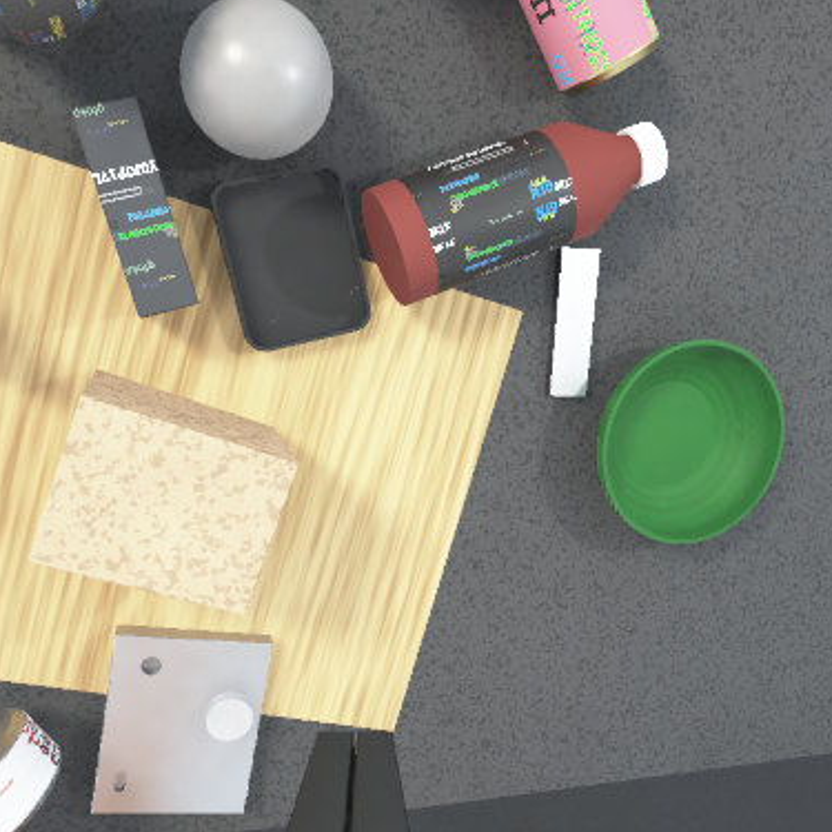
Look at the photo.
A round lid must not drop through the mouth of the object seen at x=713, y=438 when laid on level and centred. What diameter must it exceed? Approximately 4.5 in.
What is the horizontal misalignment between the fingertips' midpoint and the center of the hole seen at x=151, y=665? Approximately 5.3 in.
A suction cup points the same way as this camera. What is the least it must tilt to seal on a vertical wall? Approximately 71°.
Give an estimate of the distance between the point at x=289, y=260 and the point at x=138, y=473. Approximately 5.7 in.
